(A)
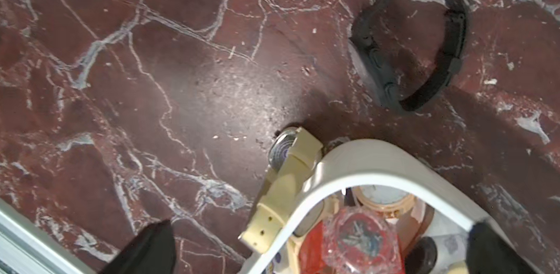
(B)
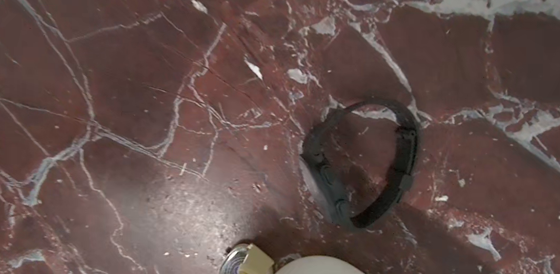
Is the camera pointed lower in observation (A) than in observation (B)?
yes
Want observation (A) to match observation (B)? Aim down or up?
up
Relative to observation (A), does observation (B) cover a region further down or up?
up
